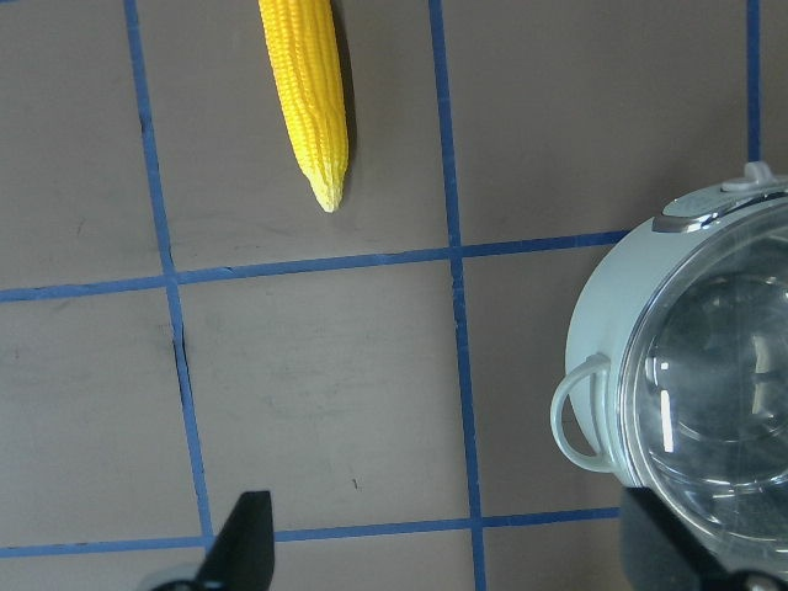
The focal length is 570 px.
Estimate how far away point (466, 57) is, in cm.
44.5
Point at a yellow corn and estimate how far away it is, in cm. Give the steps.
Location: (299, 25)
Edges: (282, 108), (342, 97)
Apparent size = √((342 − 282)² + (108 − 97)²) = 61 px
Real size ≈ 4.5 cm
Distance = focal length × real size / apparent size = 570 × 4.5 / 61 = 42.0 cm
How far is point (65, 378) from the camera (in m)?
0.496
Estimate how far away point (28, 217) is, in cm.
47.6
